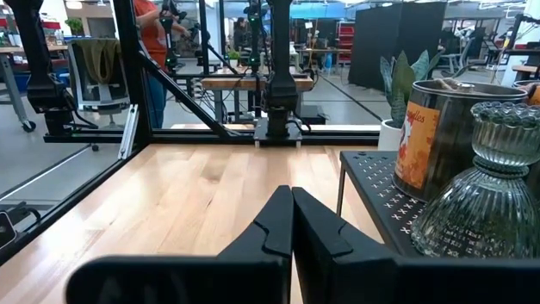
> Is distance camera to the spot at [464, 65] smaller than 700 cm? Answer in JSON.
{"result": true}
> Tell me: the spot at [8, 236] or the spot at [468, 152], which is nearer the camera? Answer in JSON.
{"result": "spot at [468, 152]"}
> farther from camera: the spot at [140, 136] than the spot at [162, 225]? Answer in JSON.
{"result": true}
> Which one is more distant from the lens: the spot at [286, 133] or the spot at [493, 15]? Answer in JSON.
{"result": "spot at [493, 15]"}
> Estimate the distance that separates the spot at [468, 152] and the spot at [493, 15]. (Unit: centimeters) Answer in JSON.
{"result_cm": 577.4}
